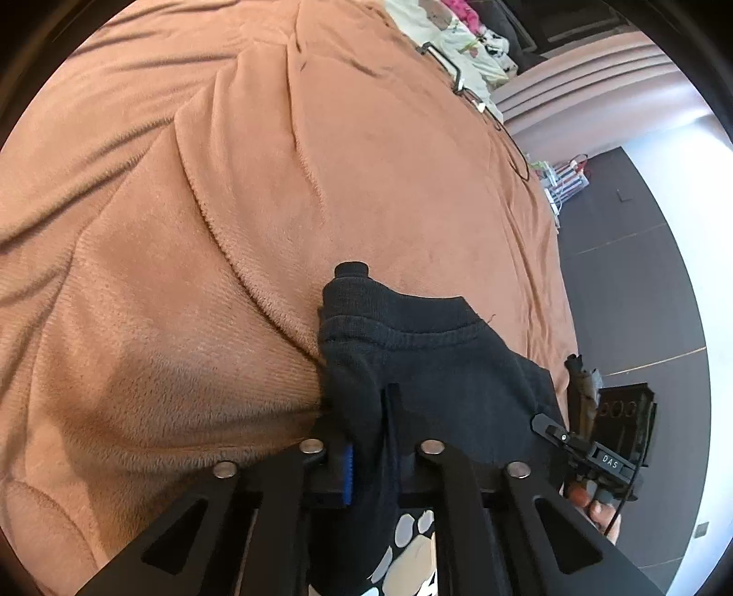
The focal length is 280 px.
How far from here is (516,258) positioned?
1.081 feet

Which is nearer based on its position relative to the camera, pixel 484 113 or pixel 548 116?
pixel 484 113

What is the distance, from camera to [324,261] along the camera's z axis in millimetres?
125

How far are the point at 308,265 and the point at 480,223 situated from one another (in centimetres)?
21.5

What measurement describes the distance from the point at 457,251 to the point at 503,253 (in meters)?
0.113

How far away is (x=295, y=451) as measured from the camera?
0.073 meters

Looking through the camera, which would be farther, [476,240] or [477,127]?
[477,127]

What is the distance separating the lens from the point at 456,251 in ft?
0.677

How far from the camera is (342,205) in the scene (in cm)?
13.9

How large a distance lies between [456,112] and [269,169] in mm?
343

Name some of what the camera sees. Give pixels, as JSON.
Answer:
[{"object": "brown fleece blanket", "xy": [229, 229]}]

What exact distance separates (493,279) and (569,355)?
0.372 m

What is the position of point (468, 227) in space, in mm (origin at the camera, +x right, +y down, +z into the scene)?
(91, -83, 237)

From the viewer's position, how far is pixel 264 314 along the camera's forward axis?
3.92 inches

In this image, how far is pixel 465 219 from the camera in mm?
237

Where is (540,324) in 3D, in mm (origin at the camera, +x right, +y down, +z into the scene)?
(235, 8, 333)

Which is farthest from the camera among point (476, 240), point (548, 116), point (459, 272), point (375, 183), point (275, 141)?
point (548, 116)

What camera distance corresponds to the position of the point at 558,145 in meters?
1.053
